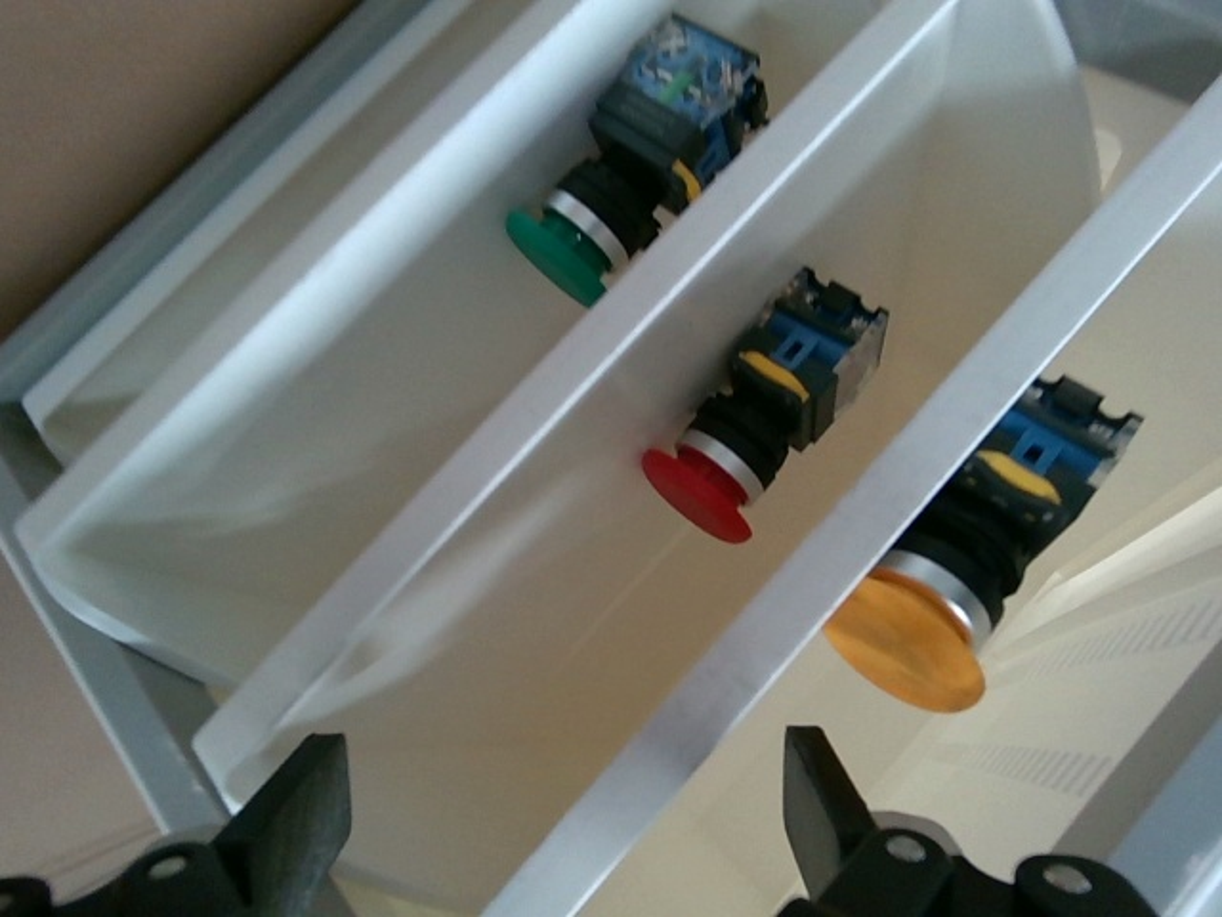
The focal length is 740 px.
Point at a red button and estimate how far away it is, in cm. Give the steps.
Position in the image: (697, 493)
Endpoints: (659, 449), (748, 538)
Size in pixels = √((748 − 659)² + (538 − 449)²) = 126 px
Physical size ≈ 3.4 cm
Depth = focal length × physical size ÷ size in pixels = 740 × 3.4 ÷ 126 = 20.0 cm
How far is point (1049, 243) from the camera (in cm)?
21.4
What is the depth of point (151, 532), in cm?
18.4
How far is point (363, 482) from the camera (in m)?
0.23
